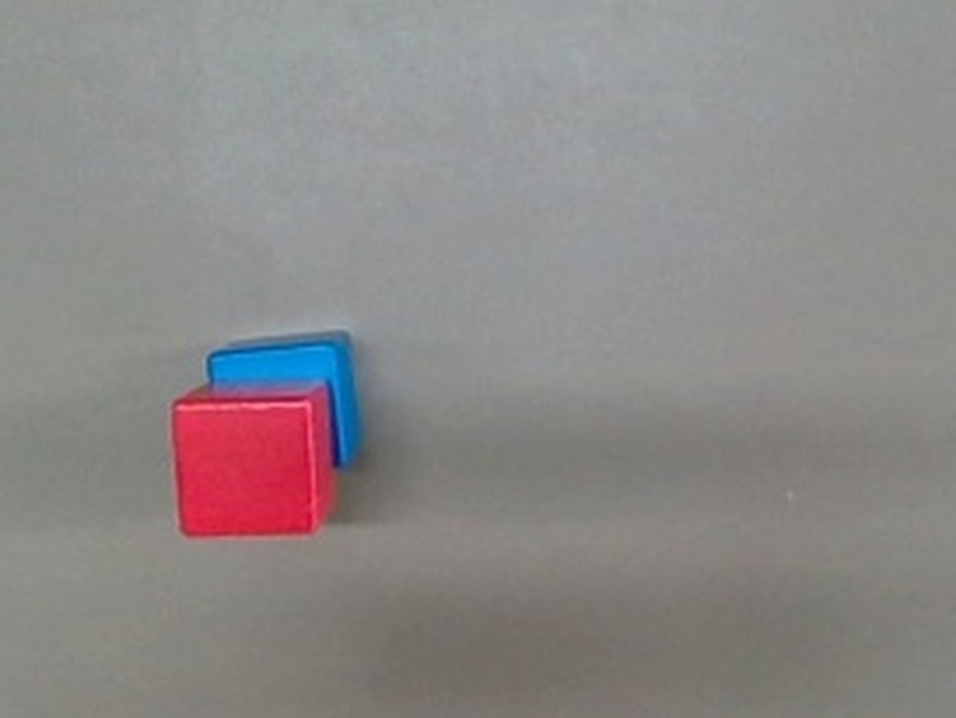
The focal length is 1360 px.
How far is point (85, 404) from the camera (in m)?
0.57
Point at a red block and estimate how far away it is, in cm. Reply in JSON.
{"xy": [257, 474], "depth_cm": 47.3}
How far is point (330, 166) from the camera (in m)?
0.56
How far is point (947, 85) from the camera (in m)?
0.55
